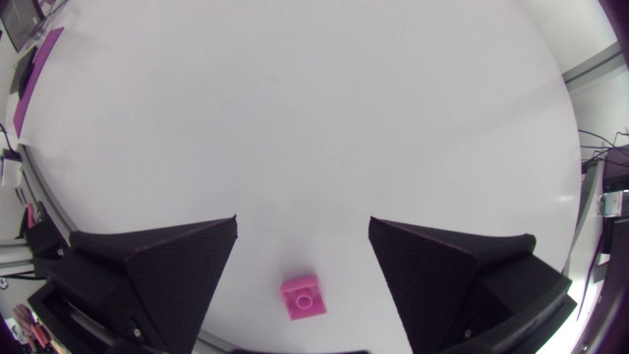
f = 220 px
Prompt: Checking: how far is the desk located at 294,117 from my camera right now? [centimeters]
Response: 19.8 centimeters

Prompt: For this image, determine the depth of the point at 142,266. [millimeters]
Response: 39 millimeters

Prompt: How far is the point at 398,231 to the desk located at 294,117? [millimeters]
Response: 146 millimeters

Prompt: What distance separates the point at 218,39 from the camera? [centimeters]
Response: 20.8 centimeters

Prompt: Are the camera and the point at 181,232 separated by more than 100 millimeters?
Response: no

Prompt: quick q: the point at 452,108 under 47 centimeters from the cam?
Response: yes

